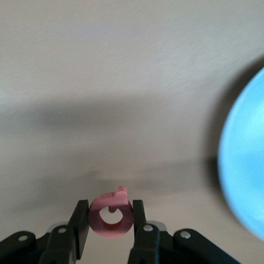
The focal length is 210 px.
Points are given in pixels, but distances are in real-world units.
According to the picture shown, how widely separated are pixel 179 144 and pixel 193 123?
0.024 m

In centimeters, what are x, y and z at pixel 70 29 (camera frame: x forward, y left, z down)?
(19.0, 5.6, -9.2)

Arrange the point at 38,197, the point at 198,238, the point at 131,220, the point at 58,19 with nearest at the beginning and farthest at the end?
the point at 198,238 → the point at 131,220 → the point at 58,19 → the point at 38,197

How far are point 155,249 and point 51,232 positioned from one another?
0.189 ft

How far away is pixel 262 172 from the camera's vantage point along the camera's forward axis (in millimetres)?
207

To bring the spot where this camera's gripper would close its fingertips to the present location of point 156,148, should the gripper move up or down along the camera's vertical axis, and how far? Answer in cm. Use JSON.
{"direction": "up", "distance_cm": 4.5}

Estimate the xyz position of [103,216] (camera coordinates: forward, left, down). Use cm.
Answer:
(22.2, 3.1, 8.9)

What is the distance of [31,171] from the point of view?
0.214 m

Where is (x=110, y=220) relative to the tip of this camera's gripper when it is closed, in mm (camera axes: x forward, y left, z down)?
(60, 6, 34)

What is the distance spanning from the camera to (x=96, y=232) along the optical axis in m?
0.148

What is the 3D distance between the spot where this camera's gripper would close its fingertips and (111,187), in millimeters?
54

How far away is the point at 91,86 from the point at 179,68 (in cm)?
8.3

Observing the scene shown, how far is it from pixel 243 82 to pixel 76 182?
187 millimetres

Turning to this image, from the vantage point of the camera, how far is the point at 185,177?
0.214 metres

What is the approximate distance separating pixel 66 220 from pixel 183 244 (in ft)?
0.524

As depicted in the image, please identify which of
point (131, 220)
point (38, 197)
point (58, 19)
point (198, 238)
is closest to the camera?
point (198, 238)

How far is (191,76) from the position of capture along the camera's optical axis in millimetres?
197

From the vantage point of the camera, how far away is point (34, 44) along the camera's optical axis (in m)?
0.192

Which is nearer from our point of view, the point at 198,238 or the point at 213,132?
the point at 198,238

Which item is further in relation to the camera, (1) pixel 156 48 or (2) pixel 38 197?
(2) pixel 38 197

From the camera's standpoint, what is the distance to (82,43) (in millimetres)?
192

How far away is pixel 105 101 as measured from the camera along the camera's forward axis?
0.201 meters

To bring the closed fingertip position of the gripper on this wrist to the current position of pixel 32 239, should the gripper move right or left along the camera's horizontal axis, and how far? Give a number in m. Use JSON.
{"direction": "left", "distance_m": 0.034}

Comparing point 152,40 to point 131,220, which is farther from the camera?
point 152,40

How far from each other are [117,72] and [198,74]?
0.074m

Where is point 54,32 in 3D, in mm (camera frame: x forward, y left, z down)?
(190, 71, -90)

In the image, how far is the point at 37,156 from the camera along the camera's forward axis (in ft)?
0.693
